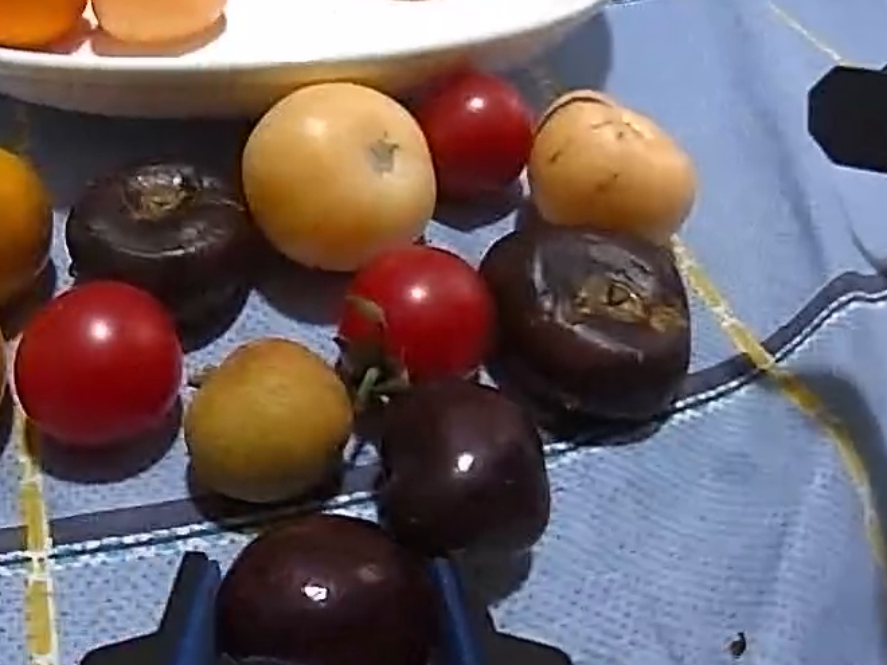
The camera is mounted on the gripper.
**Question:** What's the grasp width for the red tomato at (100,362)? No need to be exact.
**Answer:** Roughly 3 centimetres.

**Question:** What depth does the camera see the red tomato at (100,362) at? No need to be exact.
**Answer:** Depth: 14 centimetres.

